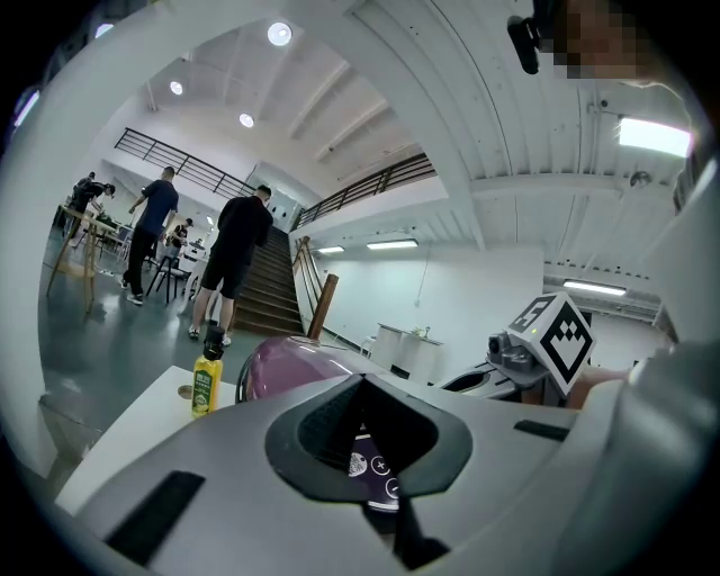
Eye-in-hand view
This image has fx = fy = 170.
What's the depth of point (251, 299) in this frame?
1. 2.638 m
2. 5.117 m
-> 1. 2.638 m
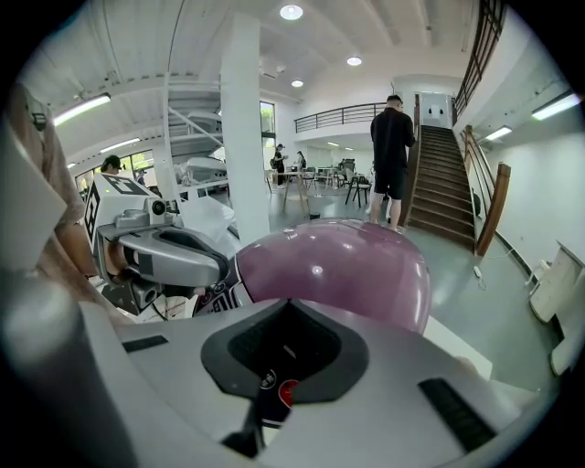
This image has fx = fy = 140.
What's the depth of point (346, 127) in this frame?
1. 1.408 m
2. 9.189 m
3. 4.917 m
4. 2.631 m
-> 3. 4.917 m
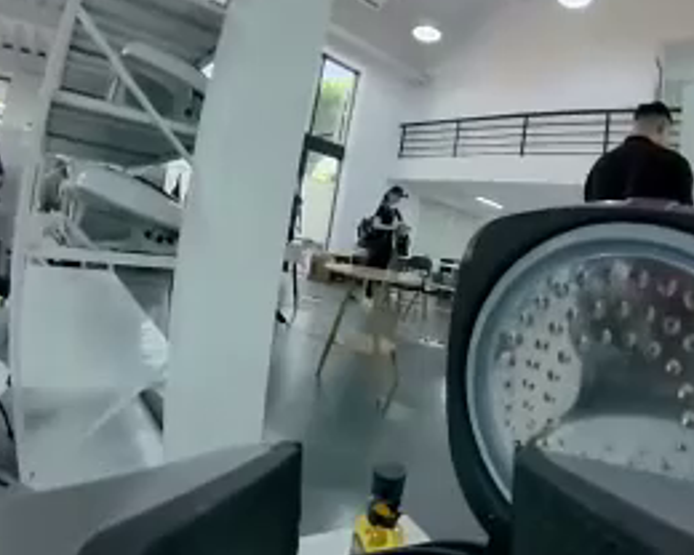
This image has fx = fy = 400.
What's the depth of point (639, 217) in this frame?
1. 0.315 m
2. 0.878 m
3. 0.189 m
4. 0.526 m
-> 3. 0.189 m
